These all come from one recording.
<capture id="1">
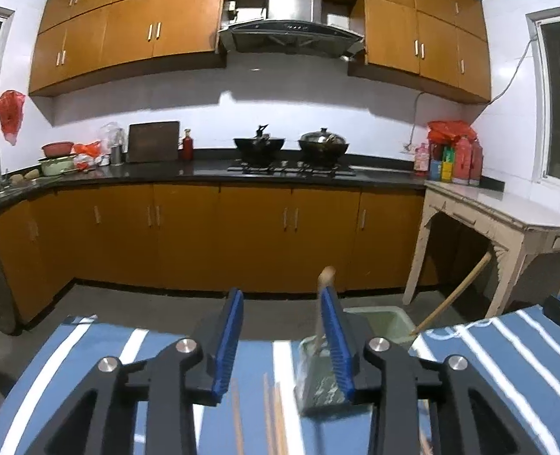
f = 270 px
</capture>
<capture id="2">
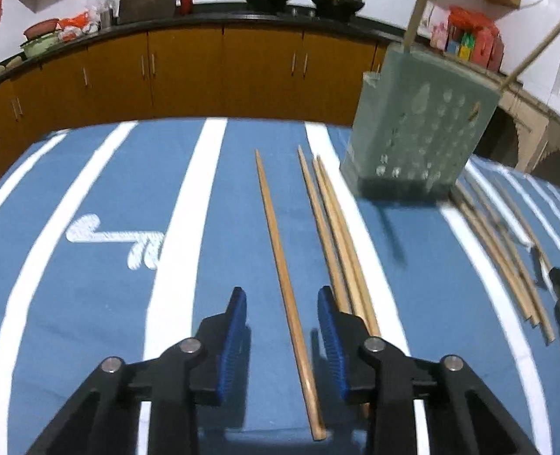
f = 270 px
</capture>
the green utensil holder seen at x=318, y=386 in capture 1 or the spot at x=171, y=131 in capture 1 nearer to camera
green utensil holder seen at x=318, y=386 in capture 1
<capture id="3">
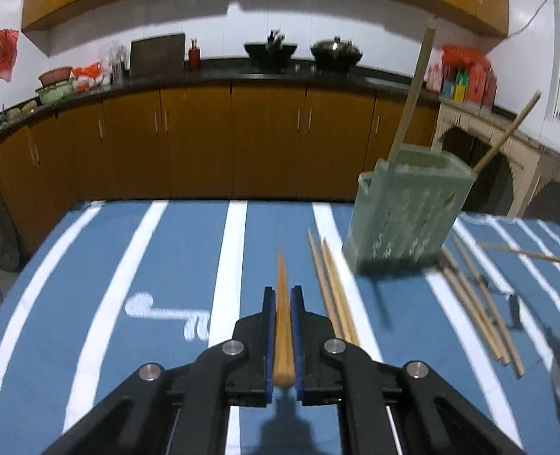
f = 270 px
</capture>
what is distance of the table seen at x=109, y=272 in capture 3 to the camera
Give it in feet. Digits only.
0.9
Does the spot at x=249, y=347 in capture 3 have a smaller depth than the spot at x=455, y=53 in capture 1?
Yes
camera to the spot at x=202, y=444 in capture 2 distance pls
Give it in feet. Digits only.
0.3
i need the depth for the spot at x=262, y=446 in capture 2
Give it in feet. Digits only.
0.3
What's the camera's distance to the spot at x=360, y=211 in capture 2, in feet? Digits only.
0.8
